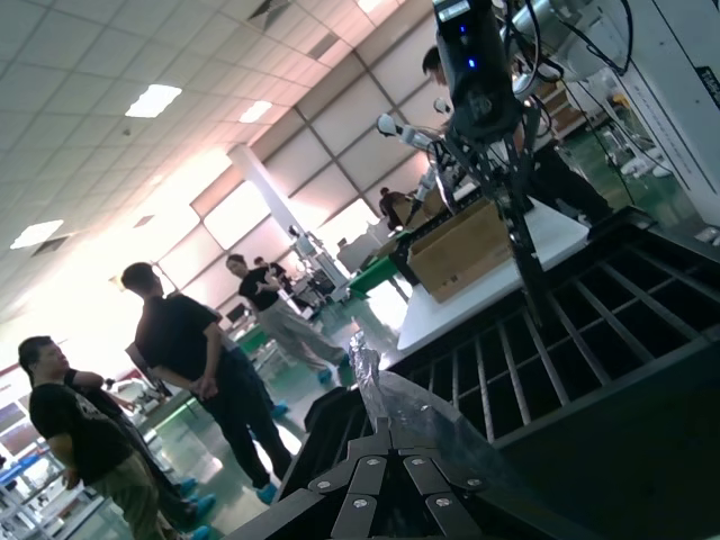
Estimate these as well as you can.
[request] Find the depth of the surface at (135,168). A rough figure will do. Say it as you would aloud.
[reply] Five hundred sixty-eight centimetres
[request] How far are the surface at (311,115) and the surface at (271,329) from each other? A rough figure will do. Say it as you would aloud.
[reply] Four hundred thirty centimetres
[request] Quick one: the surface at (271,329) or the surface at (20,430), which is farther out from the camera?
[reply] The surface at (20,430)
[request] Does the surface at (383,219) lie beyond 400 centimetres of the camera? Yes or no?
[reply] Yes
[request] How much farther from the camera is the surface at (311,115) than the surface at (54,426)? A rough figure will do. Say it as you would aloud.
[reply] Four hundred seventy-four centimetres
